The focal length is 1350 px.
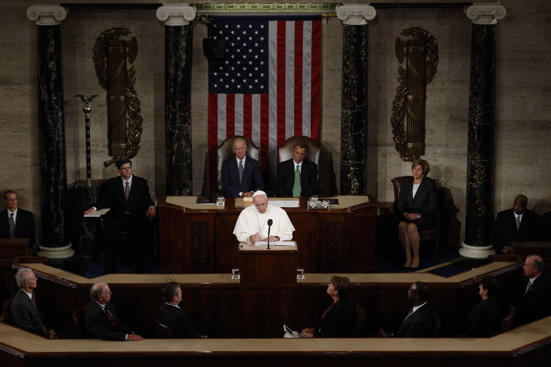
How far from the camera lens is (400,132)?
2230 centimetres

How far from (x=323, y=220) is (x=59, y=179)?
486 cm

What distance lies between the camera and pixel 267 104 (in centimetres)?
2233

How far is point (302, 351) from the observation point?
11.2m

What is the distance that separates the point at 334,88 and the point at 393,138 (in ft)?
4.17

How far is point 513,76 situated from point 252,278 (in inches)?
349

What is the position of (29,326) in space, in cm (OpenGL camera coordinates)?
(-230, -133, -1264)

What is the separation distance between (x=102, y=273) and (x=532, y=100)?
24.3 ft

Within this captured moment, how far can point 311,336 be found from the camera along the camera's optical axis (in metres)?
12.9

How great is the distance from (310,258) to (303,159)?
3135 millimetres

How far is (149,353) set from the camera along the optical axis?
11141 millimetres

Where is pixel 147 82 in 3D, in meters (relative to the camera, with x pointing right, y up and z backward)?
(-2.09, 1.66, -22.16)

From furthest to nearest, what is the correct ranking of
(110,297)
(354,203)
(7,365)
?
(354,203) → (110,297) → (7,365)

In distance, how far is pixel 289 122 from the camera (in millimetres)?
22375

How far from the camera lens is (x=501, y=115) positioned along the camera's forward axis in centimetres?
2180

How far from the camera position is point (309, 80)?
22.2 meters

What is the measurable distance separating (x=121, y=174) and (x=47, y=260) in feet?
6.23

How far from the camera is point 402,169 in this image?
74.0 feet

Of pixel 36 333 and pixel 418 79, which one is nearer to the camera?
pixel 36 333

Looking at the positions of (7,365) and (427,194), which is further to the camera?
(427,194)

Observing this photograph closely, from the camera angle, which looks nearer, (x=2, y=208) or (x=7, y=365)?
(x=7, y=365)

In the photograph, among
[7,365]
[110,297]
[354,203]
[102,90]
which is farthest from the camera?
[102,90]

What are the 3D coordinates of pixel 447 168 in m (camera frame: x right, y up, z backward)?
(2.84, 0.24, -22.42)
